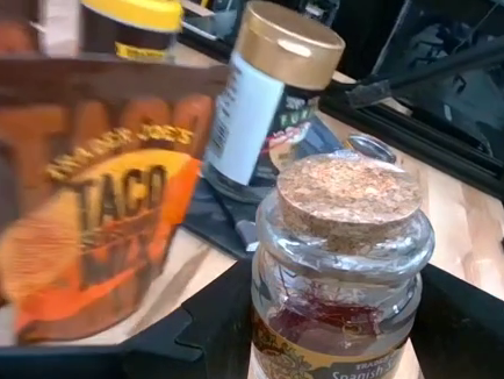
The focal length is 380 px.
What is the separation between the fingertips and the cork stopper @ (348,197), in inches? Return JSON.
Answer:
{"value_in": 1.4}
